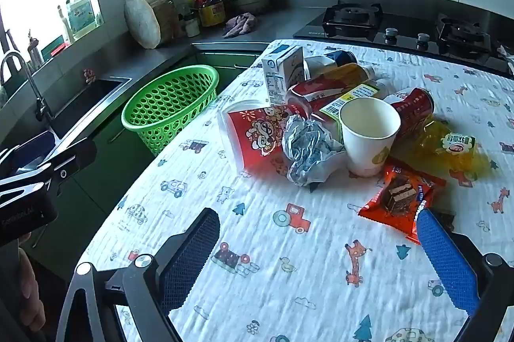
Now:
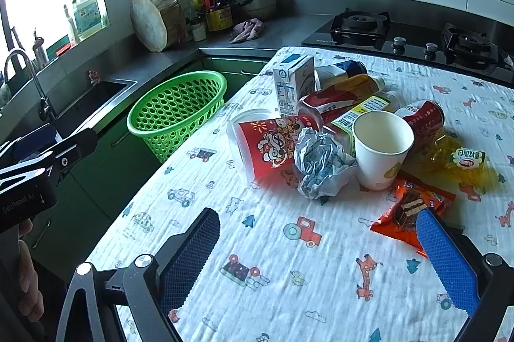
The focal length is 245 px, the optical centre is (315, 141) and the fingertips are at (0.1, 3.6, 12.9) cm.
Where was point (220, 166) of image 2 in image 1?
[212, 156]
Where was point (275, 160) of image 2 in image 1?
[263, 148]
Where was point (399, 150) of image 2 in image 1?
[386, 134]
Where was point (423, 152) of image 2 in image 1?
[413, 138]
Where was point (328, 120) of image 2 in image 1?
[316, 108]
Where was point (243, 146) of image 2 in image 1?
[233, 135]
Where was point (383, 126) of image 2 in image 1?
[370, 111]
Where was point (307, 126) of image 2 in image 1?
[295, 113]
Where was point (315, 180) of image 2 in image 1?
[304, 167]
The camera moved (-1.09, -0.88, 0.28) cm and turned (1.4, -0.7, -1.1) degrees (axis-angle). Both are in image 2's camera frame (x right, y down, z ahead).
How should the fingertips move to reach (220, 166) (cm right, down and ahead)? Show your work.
In image 1: (212, 156)
Lens distortion: small
Without the rotation = (212, 156) rotated by (-1.4, 0.7, 1.1) degrees = (215, 160)
Disparity in y = 160 - 166 = -6 px, too small to triangulate
Depth: about 35.5 cm
Right of the camera: about -14.7 cm
Down from the camera: about 3.7 cm
From the fingertips = (right, down, depth) - fingertips = (-14.7, 3.7, 35.5) - (0.1, 3.6, 12.9) = (-14.8, 0.1, 22.6) cm
Between the fingers? no
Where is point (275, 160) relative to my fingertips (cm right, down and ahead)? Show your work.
In image 1: (263, 148)
Lens distortion: small
Without the rotation = (263, 148) rotated by (-1.4, 0.7, 1.1) degrees = (266, 153)
Disparity in x = 266 - 275 = -9 px, too small to triangulate
Depth: about 30.1 cm
Right of the camera: about -5.1 cm
Down from the camera: about 2.3 cm
From the fingertips = (right, down, depth) - fingertips = (-5.1, 2.3, 30.1) - (0.1, 3.6, 12.9) = (-5.2, -1.3, 17.2) cm
Between the fingers? no
